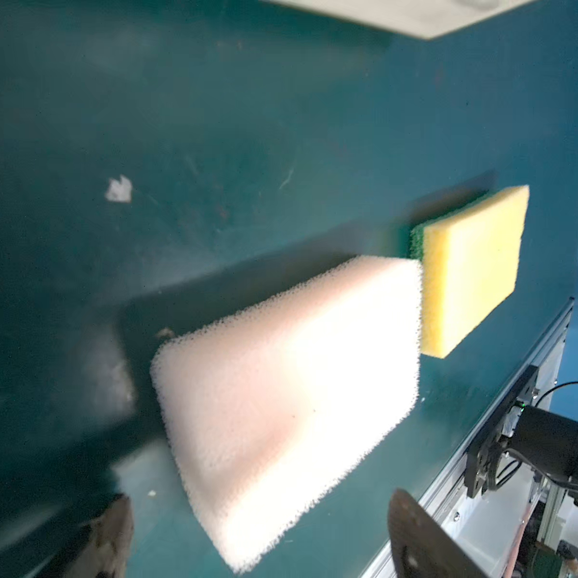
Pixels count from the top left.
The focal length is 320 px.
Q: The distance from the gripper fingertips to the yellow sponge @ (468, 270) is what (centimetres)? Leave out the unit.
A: 15.7
